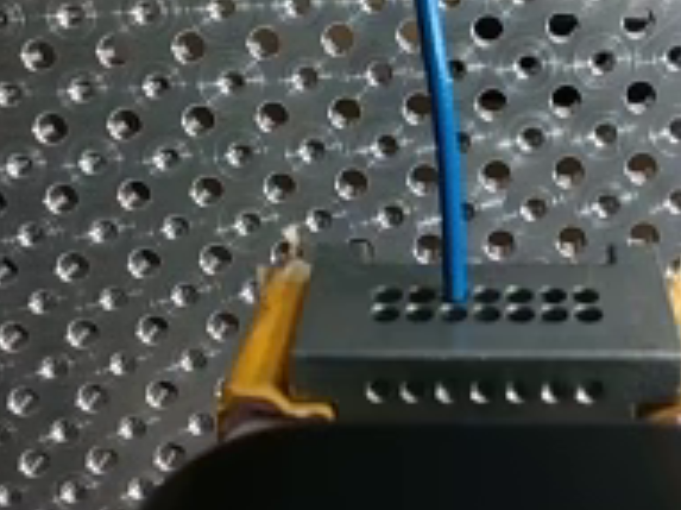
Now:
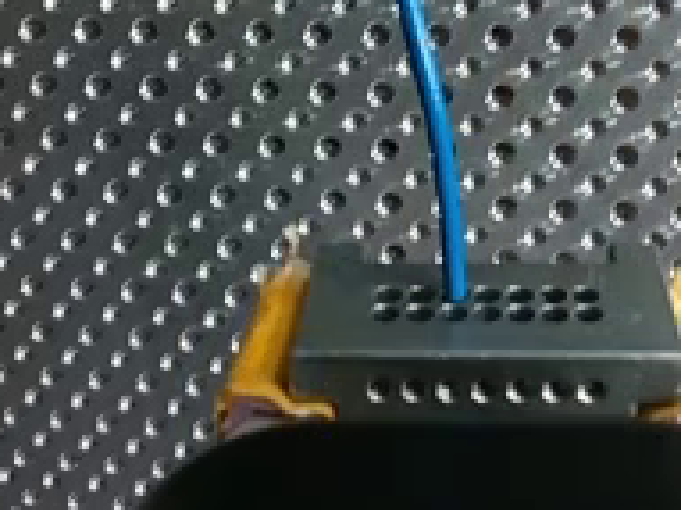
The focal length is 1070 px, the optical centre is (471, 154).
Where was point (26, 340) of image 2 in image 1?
out of view
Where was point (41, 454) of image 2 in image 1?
out of view
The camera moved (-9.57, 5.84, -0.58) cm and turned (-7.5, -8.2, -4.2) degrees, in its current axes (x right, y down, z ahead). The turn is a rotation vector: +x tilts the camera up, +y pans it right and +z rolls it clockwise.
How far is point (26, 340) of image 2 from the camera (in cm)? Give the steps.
Match in image 1: out of view, so can't triangulate
Estimated depth: about 41.6 cm
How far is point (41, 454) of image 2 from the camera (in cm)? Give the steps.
Match in image 1: out of view, so can't triangulate
Estimated depth: about 43.6 cm
